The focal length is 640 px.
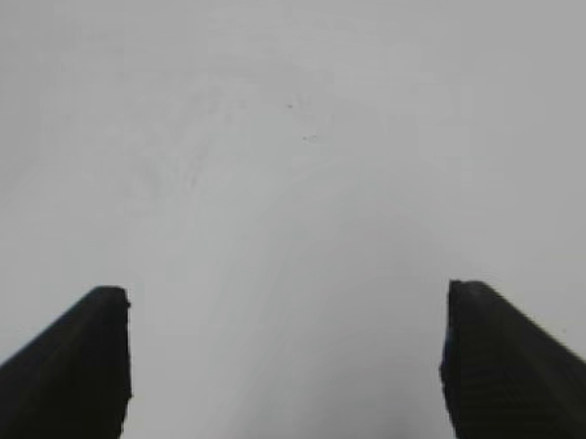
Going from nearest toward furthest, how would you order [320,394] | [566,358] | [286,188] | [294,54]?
[566,358] < [320,394] < [286,188] < [294,54]

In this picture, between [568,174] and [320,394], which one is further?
[568,174]

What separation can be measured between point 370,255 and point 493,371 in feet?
0.90

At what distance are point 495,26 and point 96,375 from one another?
1.495ft

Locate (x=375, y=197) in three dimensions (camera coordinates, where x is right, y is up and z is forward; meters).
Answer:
(0.051, 0.013, 0.395)

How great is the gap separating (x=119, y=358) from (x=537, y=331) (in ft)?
0.23

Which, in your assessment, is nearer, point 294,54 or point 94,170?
point 94,170

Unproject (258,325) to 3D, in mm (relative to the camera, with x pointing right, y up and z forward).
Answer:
(-18, -56, 347)

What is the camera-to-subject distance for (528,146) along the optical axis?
16.58 inches

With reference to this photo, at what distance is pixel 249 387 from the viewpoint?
0.33 meters

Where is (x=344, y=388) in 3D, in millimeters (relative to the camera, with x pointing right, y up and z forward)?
(26, -85, 330)

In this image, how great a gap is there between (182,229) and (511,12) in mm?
308

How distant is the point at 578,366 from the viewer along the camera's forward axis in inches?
3.52

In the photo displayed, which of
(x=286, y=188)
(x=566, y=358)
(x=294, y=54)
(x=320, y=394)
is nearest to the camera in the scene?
(x=566, y=358)

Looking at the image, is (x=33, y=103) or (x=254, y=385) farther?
(x=33, y=103)

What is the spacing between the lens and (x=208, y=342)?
1.115 ft

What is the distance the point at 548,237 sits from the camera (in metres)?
0.38

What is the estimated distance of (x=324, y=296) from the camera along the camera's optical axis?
1.172 ft

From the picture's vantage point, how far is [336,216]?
38.7 centimetres

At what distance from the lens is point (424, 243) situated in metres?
0.38

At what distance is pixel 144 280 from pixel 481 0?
1.107 feet

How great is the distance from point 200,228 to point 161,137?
0.07 m

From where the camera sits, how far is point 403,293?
0.36 meters
